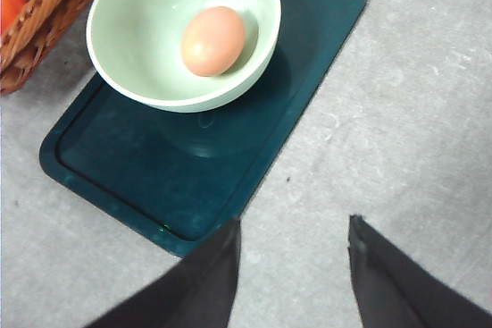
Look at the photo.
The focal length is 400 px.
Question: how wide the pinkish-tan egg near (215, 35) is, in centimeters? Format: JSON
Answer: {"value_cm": 4.7}

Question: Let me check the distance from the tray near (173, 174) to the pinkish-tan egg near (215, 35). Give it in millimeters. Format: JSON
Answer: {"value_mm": 107}

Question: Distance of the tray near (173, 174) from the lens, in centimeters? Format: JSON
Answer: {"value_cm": 30.2}

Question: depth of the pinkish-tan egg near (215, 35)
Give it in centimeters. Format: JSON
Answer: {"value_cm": 28.9}

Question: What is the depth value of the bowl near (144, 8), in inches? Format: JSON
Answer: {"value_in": 12.4}

